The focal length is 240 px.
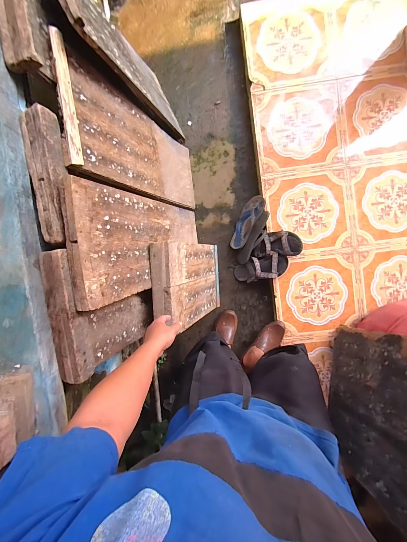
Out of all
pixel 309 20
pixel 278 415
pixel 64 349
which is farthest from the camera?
pixel 309 20

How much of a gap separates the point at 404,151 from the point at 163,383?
5.282 feet

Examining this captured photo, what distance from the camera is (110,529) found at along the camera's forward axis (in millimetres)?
188

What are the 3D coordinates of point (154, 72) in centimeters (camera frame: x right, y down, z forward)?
(-23.8, -97.0, 118.8)

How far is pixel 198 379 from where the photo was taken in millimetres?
634

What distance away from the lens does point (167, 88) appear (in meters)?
1.196

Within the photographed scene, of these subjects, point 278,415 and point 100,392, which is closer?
point 100,392

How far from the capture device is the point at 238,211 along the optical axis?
4.080ft

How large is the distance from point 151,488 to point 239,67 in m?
1.562

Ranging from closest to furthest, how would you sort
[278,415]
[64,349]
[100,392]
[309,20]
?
1. [100,392]
2. [278,415]
3. [64,349]
4. [309,20]

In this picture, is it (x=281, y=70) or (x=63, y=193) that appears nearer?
(x=63, y=193)

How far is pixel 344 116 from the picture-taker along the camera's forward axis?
113.7 centimetres

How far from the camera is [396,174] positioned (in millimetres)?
1135

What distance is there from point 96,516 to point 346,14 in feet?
5.896

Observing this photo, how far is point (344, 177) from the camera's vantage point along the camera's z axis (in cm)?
114.4

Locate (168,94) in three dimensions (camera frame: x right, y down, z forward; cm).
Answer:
(-17.1, -87.0, 119.9)

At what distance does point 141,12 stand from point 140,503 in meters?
1.769

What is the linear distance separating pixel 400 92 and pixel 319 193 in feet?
1.838

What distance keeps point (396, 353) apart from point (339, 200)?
0.805 metres

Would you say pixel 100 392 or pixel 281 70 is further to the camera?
pixel 281 70

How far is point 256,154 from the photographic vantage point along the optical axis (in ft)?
3.839

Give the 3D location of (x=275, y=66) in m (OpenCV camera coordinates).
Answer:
(0.331, -0.945, 1.121)

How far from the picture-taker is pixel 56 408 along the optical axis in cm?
54.5
